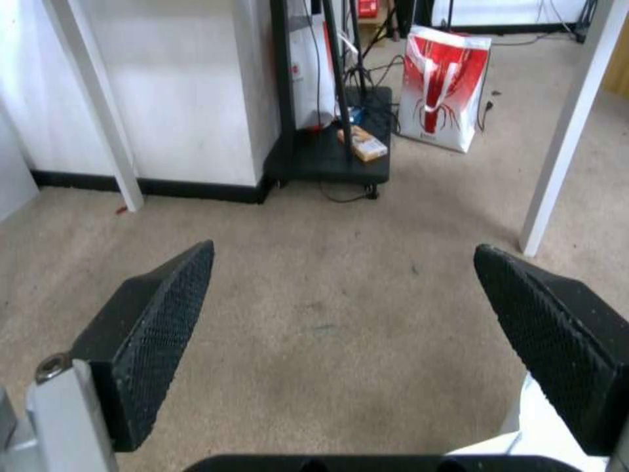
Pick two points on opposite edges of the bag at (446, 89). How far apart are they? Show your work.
True size ≈ 27.0 cm
Edge pixels: (403, 82), (479, 95)
Apparent size = √((479 - 403)² + (95 - 82)²) = 77 px
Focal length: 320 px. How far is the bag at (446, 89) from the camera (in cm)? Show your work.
Distance = focal length × true size / apparent size = 320 × 27.0 / 77 = 112.2 cm
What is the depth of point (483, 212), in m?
0.954
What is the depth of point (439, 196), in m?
1.017
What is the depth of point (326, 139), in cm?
114.4
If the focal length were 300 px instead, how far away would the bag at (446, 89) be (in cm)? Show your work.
Distance = focal length × true size / apparent size = 300 × 27.0 / 77 = 105.2 cm
